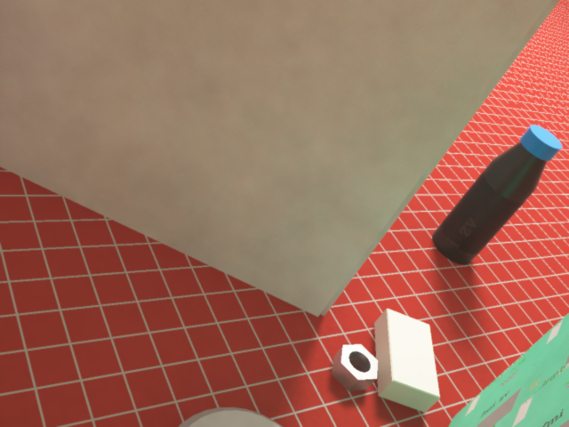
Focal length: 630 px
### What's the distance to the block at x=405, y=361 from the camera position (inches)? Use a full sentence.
Looking through the camera, the block at x=405, y=361 is about 16.5 inches away.

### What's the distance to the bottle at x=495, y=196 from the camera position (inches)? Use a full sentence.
Looking through the camera, the bottle at x=495, y=196 is about 20.7 inches away.

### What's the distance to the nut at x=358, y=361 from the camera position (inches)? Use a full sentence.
Looking through the camera, the nut at x=358, y=361 is about 16.5 inches away.

